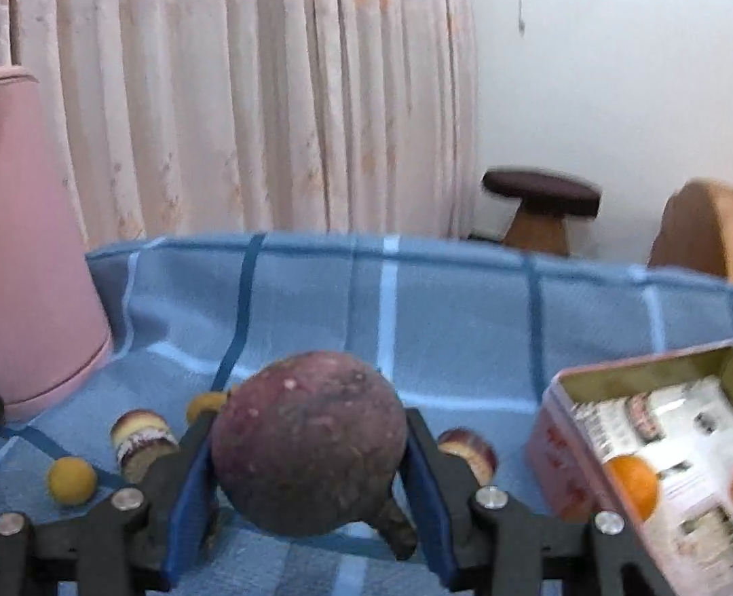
The camera is separated from the small yellow fruit near (71, 480) by 5.9 inches.
The image puts the stool near (539, 203) at a depth of 71.7 inches.
The distance between the camera and the round purple fruit near (309, 451) comes out to 3.2 inches.
A straight line from the small yellow fruit near (71, 480) to the stool near (539, 203) would be 79.0 inches long.
From the viewpoint of this photo, the point at (573, 334) is 10.5 inches away.
